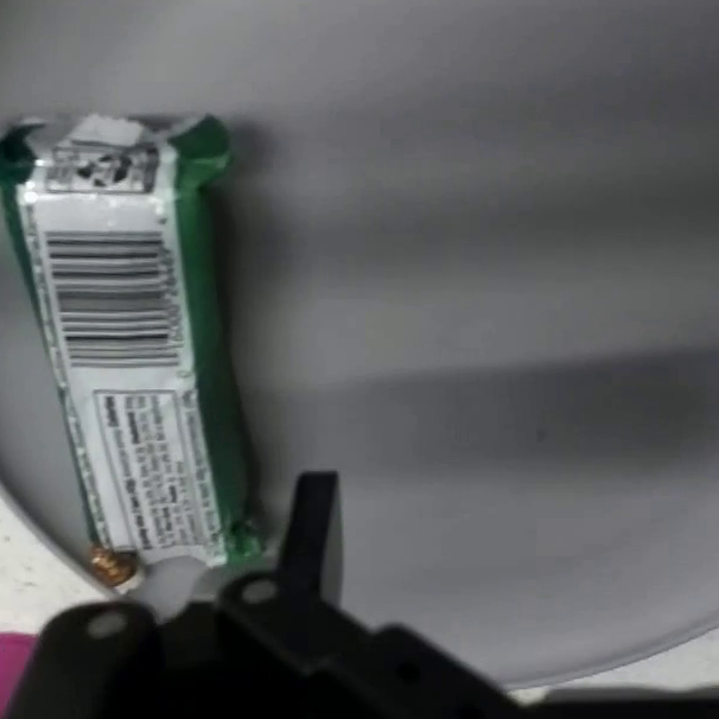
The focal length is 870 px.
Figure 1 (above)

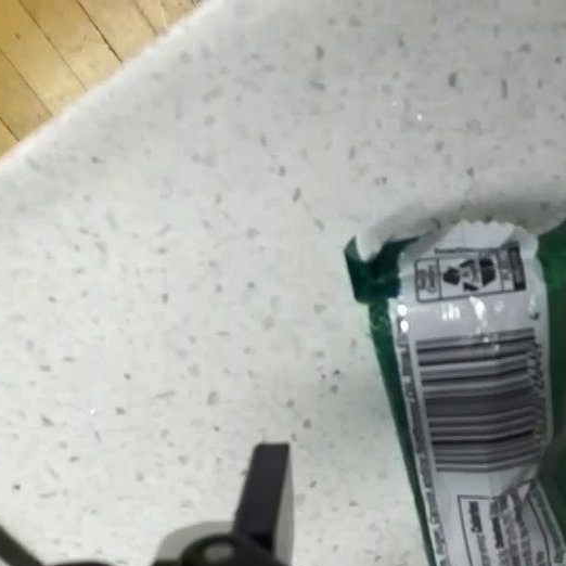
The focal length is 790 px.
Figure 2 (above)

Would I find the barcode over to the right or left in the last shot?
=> Right
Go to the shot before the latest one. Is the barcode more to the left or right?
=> Left
